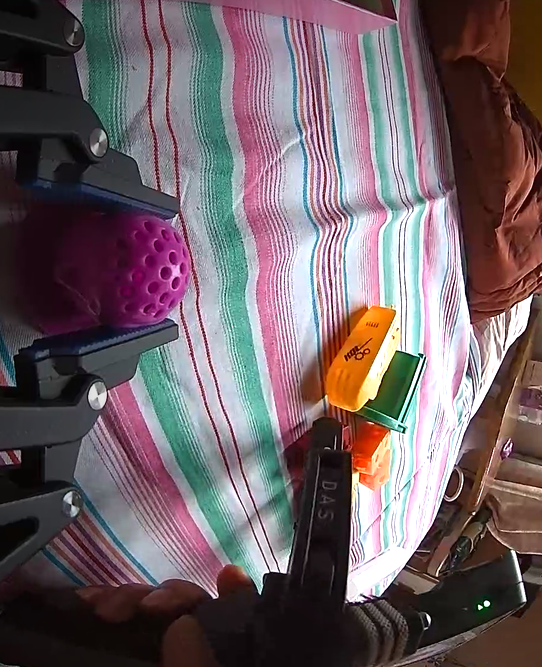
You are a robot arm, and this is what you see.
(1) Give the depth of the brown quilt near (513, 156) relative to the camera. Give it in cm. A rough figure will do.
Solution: 27
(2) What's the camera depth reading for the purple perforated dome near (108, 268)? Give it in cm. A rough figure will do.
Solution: 9
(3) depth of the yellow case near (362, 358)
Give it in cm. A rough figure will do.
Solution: 22
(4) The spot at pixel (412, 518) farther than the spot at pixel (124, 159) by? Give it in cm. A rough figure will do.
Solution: 40
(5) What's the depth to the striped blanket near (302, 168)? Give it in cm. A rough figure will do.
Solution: 17
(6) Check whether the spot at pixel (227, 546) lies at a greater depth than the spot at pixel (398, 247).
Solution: No.
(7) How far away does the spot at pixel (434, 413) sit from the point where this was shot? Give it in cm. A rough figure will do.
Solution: 40
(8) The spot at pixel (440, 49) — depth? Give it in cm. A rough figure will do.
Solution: 23
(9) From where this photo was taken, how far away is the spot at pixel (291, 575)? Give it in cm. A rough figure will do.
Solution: 11
